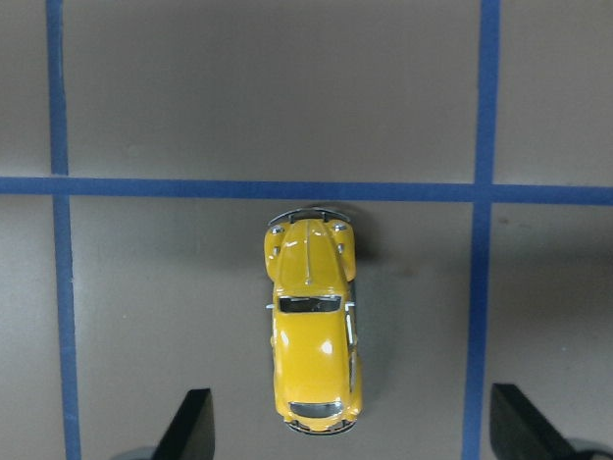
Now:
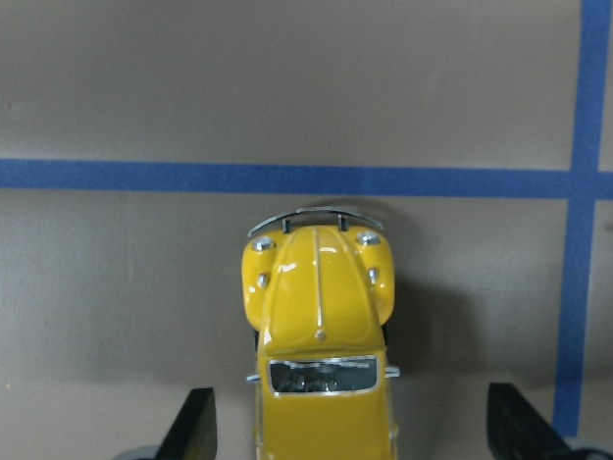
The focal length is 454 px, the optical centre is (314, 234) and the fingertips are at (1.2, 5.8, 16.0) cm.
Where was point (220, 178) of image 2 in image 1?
[252, 190]
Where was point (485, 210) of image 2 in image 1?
[419, 209]
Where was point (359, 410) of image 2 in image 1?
[329, 322]
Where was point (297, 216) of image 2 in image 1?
[298, 213]
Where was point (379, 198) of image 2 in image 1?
[350, 202]
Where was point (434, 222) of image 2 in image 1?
[386, 216]
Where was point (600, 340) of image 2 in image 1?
[498, 293]
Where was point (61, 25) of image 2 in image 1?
[157, 99]
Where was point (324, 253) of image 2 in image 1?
[311, 235]
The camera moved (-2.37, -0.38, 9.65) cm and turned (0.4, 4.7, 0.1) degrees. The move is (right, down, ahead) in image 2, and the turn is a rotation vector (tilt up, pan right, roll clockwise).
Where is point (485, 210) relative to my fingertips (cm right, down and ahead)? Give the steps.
In image 1: (419, 209)
Lens distortion: small
Without the rotation = (419, 209) rotated by (-0.4, -4.7, -0.1) degrees = (380, 212)
Shift in x = 380 - 485 = -105 px
Pixels from centre = 380 - 314 = 66 px
Depth = (focal length * move right - pixels from centre * move ahead) / shift = (454 * (-2.37) - 66 * 9.65) / (-105) = (-1075.98 - 636.9) / (-105) = -1712.88 / (-105) = 16.3 cm
Right of the camera = (x - centre x) * depth / focal length = (485 - 314) * 16.3 / 454 = 6.1 cm
Down from the camera = (y - centre y) * depth / focal length = (210 - 234) * 16.3 / 454 = -0.9 cm
Offset = (right, down, depth) - fingertips = (6.1, -0.9, 16.3) - (1.2, 5.8, 16.0) = (4.9, -6.7, 0.3) cm
Between the fingers? no
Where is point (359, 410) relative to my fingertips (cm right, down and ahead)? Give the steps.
In image 1: (329, 322)
Lens distortion: small
Without the rotation = (329, 322) rotated by (-0.4, -4.7, -0.1) degrees = (292, 325)
Shift in y = 325 - 410 = -85 px
Pixels from centre = 325 - 234 = 91 px
Depth = (focal length * move down - pixels from centre * move ahead) / shift = (454 * (-0.38) - 91 * 9.65) / (-85) = (-172.52 - 878.15) / (-85) = -1050.67 / (-85) = 12.4 cm
Right of the camera = (x - centre x) * depth / focal length = (359 - 314) * 12.4 / 454 = 1.2 cm
Down from the camera = (y - centre y) * depth / focal length = (410 - 234) * 12.4 / 454 = 4.8 cm
Offset = (right, down, depth) - fingertips = (1.2, 4.8, 12.4) - (1.2, 5.8, 16.0) = (0.0, -1.0, -3.6) cm
Between the fingers? maybe
